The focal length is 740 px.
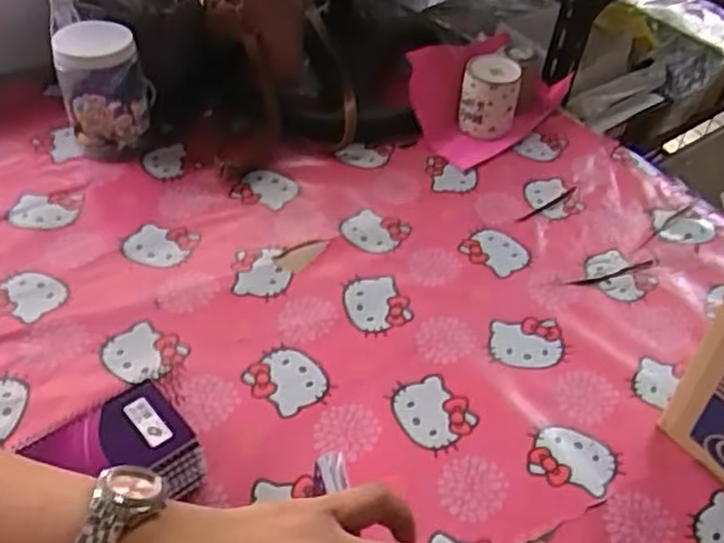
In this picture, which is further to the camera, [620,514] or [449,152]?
[449,152]

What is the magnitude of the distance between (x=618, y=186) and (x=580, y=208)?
2.74 inches

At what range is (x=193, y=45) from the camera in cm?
101.3

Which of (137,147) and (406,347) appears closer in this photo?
(406,347)

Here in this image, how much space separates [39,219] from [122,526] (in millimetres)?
707

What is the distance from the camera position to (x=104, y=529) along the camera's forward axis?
11.48 inches

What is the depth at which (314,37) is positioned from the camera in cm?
107.6

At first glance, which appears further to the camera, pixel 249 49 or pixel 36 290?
pixel 249 49

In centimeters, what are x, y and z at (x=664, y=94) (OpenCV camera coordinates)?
(55.7, -32.5, 134.5)

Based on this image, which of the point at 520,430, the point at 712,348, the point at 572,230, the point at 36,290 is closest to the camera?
the point at 712,348

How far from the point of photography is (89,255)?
2.869ft

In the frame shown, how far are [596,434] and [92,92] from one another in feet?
2.425

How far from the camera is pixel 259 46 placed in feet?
3.299

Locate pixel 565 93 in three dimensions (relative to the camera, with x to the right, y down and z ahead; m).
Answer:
(0.315, -0.275, 1.137)

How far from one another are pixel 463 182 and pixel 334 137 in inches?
8.20

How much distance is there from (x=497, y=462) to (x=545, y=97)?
65.0 cm

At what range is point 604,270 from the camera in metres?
0.885

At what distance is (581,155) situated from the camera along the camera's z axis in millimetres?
1046

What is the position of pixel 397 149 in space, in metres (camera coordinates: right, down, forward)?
(0.050, -0.172, 1.044)

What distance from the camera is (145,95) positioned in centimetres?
98.5

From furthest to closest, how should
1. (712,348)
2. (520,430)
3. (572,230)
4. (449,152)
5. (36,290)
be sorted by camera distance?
(449,152)
(572,230)
(36,290)
(520,430)
(712,348)

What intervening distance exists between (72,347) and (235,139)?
1.422 ft

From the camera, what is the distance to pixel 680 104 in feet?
4.608
